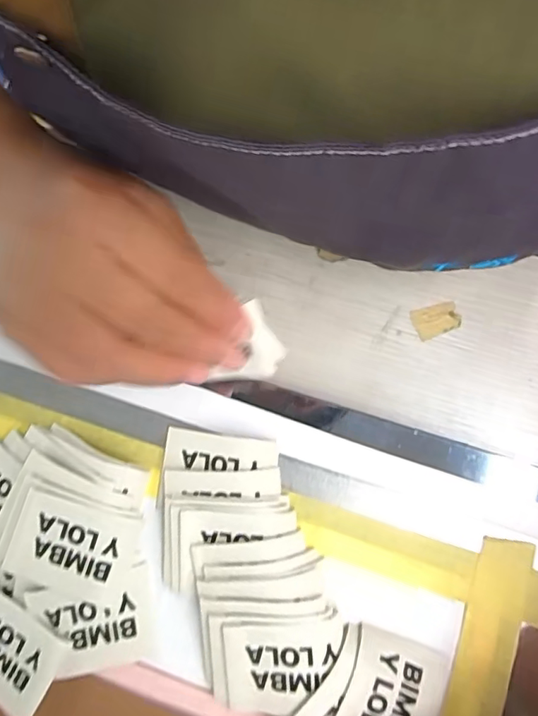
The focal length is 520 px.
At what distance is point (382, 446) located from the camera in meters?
0.263

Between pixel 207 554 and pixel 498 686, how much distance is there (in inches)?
5.55

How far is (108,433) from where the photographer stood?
26.7 centimetres

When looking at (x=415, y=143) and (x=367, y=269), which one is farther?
(x=367, y=269)

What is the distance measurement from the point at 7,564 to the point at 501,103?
0.273m

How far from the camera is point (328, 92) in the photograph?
17.5cm

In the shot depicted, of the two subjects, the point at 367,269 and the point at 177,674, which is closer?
the point at 177,674

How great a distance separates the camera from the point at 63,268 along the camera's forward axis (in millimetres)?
185

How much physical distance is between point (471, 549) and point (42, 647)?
202 mm

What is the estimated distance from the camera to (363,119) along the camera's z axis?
0.574 feet

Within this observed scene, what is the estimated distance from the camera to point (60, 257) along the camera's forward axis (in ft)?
0.606

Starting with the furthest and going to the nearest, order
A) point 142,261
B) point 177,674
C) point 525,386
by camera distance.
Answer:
point 525,386 > point 177,674 > point 142,261

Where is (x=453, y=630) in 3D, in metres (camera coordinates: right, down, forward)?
(0.083, 0.123, 0.242)

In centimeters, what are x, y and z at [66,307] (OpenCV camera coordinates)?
(-7.3, -1.8, 18.6)

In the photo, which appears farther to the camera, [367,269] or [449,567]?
[367,269]

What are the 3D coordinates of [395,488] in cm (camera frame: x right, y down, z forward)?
(6.2, 6.3, 25.7)

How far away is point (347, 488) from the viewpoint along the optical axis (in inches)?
10.19

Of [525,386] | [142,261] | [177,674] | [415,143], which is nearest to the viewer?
[415,143]

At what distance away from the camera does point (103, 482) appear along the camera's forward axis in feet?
0.813

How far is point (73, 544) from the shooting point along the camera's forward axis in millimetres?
242

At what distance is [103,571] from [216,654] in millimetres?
63

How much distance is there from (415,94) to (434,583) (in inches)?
8.20

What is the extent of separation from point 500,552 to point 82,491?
196 millimetres
